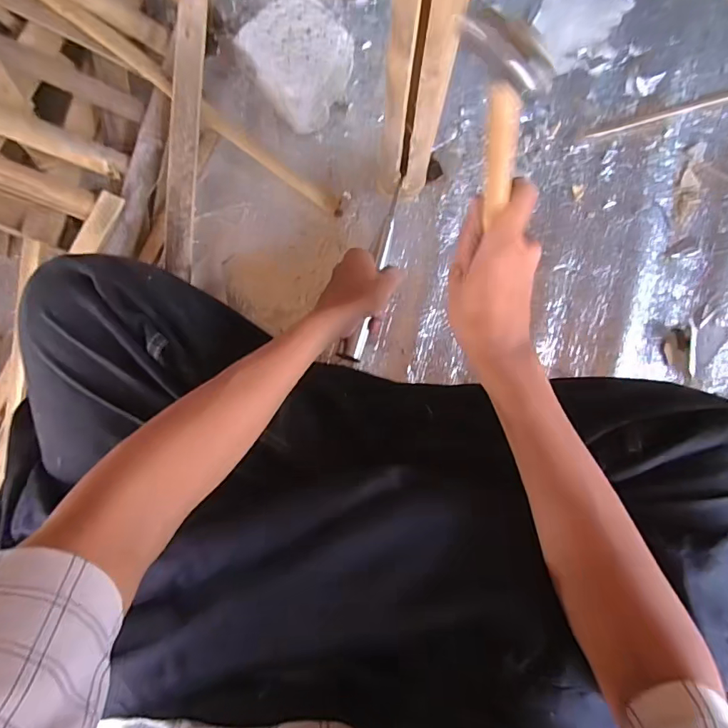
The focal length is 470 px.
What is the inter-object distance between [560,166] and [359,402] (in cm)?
42.1

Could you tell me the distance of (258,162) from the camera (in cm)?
61.1

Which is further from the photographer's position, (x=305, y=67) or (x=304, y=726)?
(x=305, y=67)

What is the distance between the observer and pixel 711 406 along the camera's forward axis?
0.410 meters

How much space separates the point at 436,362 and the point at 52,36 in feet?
2.052

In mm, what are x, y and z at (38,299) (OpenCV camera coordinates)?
(-265, -53, 372)

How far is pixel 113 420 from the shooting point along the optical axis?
0.386 meters

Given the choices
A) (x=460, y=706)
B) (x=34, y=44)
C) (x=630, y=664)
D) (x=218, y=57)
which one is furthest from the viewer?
(x=218, y=57)

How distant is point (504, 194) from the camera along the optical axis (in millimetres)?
348

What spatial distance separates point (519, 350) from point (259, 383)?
21.8 cm

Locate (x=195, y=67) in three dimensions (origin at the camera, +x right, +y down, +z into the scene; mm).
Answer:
(-207, -363, 564)

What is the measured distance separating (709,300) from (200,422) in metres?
0.616

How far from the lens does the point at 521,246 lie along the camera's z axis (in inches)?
14.61

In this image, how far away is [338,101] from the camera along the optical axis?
63.2cm

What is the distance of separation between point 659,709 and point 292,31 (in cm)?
73.1

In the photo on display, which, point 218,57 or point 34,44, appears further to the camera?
point 218,57

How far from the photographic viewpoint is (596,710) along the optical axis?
1.226ft

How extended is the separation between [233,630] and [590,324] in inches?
20.18

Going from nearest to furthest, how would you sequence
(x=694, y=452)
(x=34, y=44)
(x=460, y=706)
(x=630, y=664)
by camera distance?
(x=630, y=664) < (x=460, y=706) < (x=694, y=452) < (x=34, y=44)

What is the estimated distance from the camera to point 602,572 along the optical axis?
0.343 metres

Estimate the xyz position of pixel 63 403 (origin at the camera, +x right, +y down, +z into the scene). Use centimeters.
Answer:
(-25.3, 3.3, 38.5)

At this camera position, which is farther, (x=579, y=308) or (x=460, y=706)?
(x=579, y=308)

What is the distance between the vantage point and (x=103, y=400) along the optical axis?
0.384m
